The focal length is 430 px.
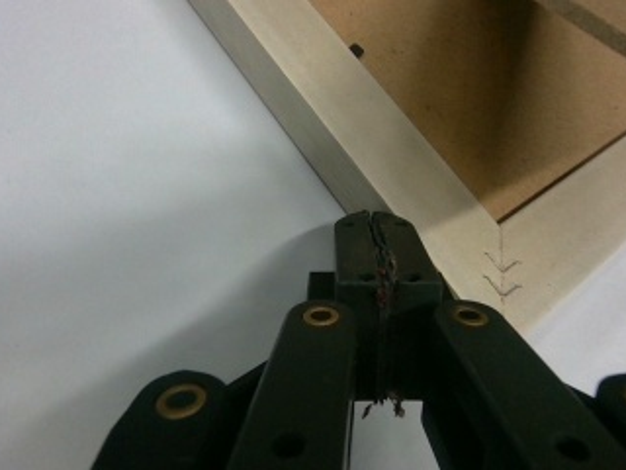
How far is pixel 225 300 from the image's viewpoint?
115 millimetres

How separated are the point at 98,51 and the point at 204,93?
0.037 m

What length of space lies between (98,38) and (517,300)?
5.89 inches

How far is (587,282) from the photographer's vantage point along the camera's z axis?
0.430 ft

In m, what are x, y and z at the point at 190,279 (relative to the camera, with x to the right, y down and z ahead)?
(-0.033, 0.012, 0.115)

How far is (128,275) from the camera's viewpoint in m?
0.112

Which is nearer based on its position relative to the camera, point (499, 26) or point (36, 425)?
point (36, 425)

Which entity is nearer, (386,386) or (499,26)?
(386,386)

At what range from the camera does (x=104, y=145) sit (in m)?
0.126

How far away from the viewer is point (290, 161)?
121 millimetres

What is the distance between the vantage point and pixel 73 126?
0.126 metres

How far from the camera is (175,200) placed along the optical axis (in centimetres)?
12.3

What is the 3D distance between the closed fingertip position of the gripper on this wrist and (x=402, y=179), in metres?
0.017

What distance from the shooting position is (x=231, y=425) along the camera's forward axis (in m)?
0.061

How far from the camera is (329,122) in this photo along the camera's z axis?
0.109 metres

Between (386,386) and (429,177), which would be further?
(429,177)

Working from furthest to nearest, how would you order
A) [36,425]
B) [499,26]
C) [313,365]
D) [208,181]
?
[499,26] → [208,181] → [36,425] → [313,365]

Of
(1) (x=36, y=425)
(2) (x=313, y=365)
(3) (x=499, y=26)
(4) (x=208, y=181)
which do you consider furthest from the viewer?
(3) (x=499, y=26)

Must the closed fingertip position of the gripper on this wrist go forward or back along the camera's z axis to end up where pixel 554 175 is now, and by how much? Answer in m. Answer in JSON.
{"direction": "forward", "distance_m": 0.031}

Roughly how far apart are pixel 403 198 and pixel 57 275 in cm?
8.9

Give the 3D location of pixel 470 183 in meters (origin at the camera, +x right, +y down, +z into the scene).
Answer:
(0.049, -0.016, 0.129)

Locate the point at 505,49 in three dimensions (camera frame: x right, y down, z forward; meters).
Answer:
(0.080, -0.077, 0.172)

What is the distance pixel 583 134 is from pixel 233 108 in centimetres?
13.0

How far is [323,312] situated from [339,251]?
0.68 inches

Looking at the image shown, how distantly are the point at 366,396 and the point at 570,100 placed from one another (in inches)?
5.97

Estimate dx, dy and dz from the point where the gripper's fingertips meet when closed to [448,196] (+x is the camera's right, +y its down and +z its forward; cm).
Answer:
(2.8, -0.6, 0.7)

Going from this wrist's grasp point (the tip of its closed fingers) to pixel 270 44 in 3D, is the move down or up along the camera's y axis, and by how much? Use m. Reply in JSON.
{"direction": "up", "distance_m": 0.047}
